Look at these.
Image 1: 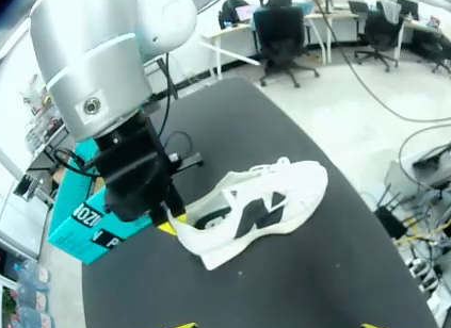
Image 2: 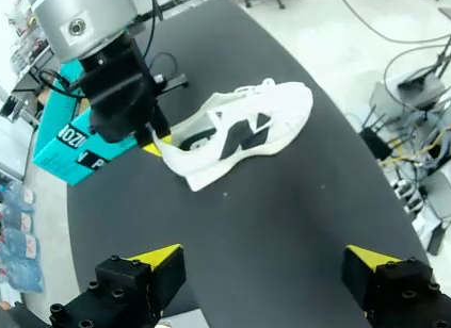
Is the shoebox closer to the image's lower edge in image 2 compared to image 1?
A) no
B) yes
A
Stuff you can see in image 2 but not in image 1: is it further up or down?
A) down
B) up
A
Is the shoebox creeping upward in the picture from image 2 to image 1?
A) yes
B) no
B
